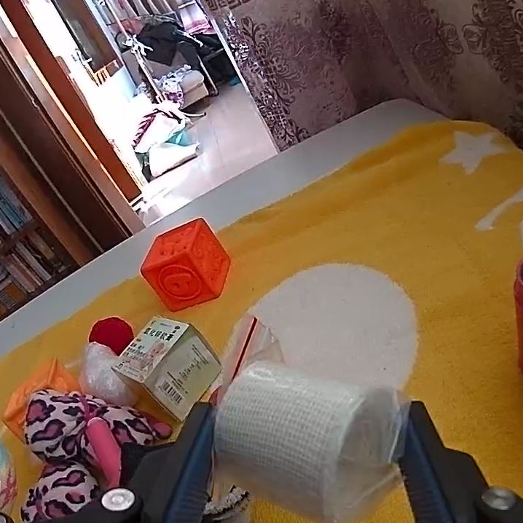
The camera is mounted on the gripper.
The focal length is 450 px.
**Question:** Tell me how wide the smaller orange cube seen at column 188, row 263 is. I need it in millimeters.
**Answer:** roughly 72 millimeters

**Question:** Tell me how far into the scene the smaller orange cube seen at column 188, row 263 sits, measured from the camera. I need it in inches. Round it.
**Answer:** roughly 14 inches

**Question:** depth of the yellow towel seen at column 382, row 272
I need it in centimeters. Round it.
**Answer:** roughly 31 centimeters

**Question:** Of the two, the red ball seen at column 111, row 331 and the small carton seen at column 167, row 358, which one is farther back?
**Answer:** the red ball

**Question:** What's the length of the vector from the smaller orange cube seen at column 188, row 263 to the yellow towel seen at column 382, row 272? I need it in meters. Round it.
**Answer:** roughly 0.16 meters

